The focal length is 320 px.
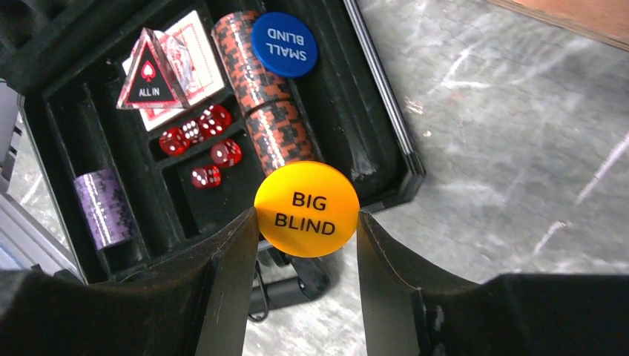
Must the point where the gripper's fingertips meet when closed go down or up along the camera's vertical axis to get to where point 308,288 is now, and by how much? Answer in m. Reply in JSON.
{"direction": "down", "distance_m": 0.069}

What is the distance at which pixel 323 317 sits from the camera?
273mm

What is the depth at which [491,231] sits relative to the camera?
0.220 metres

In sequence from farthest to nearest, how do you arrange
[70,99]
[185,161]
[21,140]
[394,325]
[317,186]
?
1. [21,140]
2. [70,99]
3. [185,161]
4. [317,186]
5. [394,325]

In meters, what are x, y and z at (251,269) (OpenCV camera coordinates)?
(-0.027, 0.036, 0.125)

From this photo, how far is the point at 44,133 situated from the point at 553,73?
1.399 feet

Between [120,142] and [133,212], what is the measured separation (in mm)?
69

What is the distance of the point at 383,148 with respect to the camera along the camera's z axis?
0.202 metres

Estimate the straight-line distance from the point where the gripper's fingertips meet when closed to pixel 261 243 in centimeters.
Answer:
9.1

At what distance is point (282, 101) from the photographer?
0.223 meters

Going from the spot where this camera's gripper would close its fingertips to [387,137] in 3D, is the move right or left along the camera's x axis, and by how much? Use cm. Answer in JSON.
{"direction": "right", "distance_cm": 4.7}

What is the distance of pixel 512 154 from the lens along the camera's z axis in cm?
21.1

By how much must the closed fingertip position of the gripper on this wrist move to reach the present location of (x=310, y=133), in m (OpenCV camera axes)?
(-0.001, -0.049, 0.079)

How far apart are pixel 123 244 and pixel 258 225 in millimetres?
251

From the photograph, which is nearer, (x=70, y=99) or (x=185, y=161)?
(x=185, y=161)

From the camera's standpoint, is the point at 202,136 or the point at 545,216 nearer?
the point at 545,216

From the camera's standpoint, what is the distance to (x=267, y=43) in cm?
22.0

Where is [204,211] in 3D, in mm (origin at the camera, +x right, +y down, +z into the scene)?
(-105, 31, 292)

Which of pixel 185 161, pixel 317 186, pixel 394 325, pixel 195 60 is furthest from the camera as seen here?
pixel 185 161

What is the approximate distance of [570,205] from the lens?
203 mm

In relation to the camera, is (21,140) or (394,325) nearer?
(394,325)

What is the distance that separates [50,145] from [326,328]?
0.312 meters

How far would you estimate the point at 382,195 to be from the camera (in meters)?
0.197

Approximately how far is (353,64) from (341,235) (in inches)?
4.50

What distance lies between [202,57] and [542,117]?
0.247 meters

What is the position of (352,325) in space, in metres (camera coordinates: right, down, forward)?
(0.027, 0.122, 0.264)

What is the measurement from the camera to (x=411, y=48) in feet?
0.737
